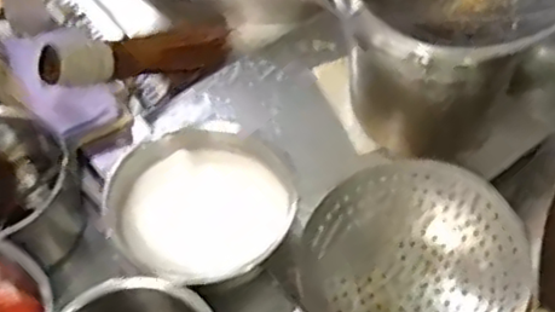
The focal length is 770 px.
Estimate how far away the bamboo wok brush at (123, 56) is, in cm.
97.2
